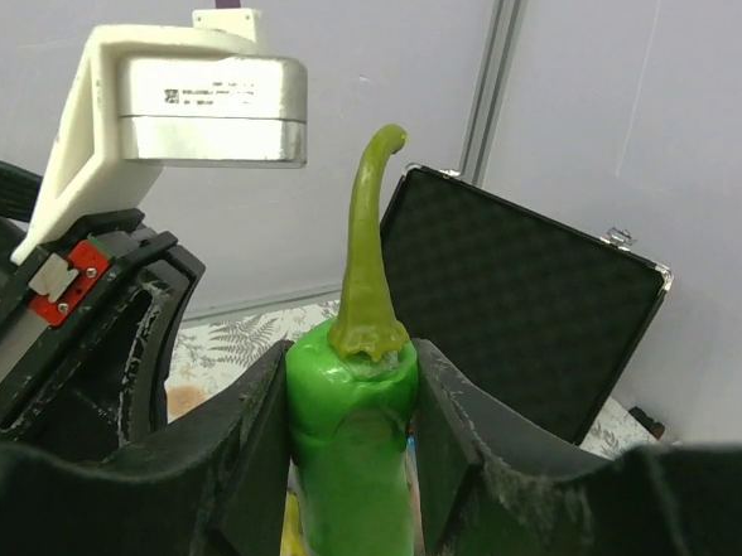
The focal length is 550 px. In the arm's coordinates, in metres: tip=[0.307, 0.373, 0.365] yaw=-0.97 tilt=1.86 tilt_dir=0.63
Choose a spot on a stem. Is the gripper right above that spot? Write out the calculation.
Stem: pixel (370, 333)
Spot straight below the gripper: (351, 353)
Error right in the image ≈ 0.002 m
Error up in the image ≈ -0.023 m, ignoring height (the point only appears above the landing spot because of the viewpoint)
Image right, in the arm's axes = (cos(yaw), sin(yaw)) = (cos(-0.97), sin(-0.97)) = (0.565, -0.825)
Image up, in the arm's axes = (-sin(yaw), cos(yaw)) = (0.825, 0.565)
Move = error right × image right + error up × image up = 0.002 × (0.565, -0.825) + (-0.023) × (0.825, 0.565) = (-0.018, -0.015) m
Target = tip + move = (0.307, 0.373) + (-0.018, -0.015) = (0.289, 0.358) m
Distance to move = √((-0.018)² + (-0.015)²) = 0.023 m
Lined up (within 0.02 m)? 0.023 ≥ 0.02, so no
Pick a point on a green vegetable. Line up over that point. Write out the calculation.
Green vegetable: pixel (351, 361)
Spot straight below the gripper: (351, 353)
Error right in the image ≈ -0.002 m
Error up in the image ≈ -0.025 m
Image right, in the arm's axes = (cos(yaw), sin(yaw)) = (cos(-0.97), sin(-0.97)) = (0.565, -0.825)
Image up, in the arm's axes = (-sin(yaw), cos(yaw)) = (0.825, 0.565)
Move = error right × image right + error up × image up = -0.002 × (0.565, -0.825) + (-0.025) × (0.825, 0.565) = (-0.022, -0.012) m
Target = tip + move = (0.307, 0.373) + (-0.022, -0.012) = (0.285, 0.361) m
Distance to move = √((-0.022)² + (-0.012)²) = 0.025 m
Lined up already (within 0.02 m)? 0.025 ≥ 0.02, so no
